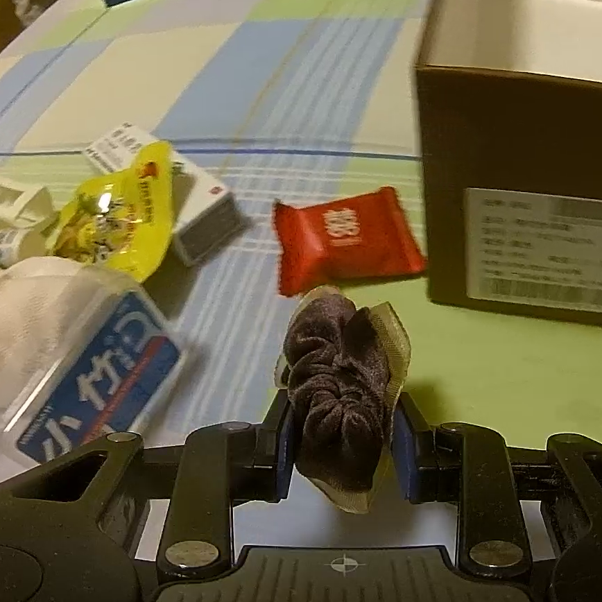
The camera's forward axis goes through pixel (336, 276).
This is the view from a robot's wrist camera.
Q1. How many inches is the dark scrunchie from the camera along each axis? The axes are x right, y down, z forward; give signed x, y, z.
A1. (0.0, 0.9, 5.0)

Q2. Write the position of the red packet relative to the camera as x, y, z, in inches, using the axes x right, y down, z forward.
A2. (0.3, -0.8, 9.0)

